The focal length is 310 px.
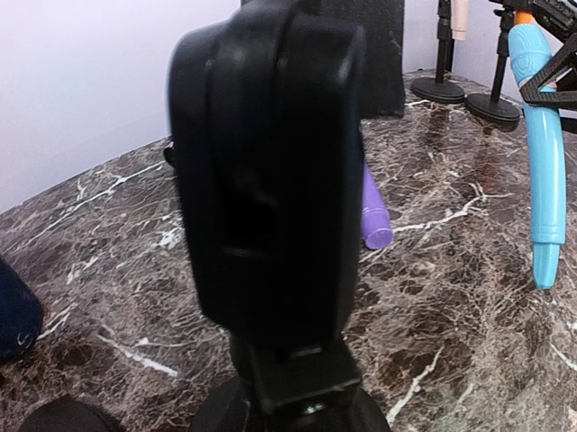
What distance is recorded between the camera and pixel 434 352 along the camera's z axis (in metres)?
0.180

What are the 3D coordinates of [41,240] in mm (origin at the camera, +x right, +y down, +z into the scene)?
(-305, 30, 313)

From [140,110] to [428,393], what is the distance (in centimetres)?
52.2

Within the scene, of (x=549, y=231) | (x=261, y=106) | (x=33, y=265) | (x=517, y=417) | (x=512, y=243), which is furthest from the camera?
(x=33, y=265)

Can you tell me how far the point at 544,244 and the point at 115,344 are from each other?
0.346m

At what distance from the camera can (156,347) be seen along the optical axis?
20.5 cm

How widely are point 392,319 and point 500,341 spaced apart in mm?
87

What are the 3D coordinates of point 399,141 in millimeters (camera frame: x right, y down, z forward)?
(158, -101, 383)

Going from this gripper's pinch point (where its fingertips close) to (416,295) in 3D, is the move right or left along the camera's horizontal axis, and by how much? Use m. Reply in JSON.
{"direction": "right", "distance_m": 0.101}

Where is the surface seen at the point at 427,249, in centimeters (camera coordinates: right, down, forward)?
(12.7, 2.8, 24.7)

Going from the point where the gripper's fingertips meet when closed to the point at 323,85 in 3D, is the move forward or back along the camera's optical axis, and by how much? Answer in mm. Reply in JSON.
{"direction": "back", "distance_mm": 53}

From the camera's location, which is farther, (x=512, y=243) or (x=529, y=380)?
(x=512, y=243)

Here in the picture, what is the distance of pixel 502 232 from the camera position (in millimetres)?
247

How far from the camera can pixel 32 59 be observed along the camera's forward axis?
0.315 metres

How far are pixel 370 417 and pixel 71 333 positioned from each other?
0.262 meters

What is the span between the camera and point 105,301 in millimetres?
239

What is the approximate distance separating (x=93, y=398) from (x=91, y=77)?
1.426 ft

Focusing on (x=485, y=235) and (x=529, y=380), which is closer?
(x=529, y=380)

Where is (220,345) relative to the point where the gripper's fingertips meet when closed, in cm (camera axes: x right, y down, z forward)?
(-4.6, 3.7, 11.2)

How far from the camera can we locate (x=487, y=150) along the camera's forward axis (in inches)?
13.90

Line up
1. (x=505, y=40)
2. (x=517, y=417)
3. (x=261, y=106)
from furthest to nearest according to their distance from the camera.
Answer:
(x=505, y=40) → (x=517, y=417) → (x=261, y=106)

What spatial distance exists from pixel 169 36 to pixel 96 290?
38.3 centimetres

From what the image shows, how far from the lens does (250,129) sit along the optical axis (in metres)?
0.042

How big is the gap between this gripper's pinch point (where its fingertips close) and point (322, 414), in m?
0.033

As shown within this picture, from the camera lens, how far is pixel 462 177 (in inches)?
12.41

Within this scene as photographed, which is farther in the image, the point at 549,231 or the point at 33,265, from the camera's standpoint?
the point at 33,265

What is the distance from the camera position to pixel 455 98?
18.44 inches
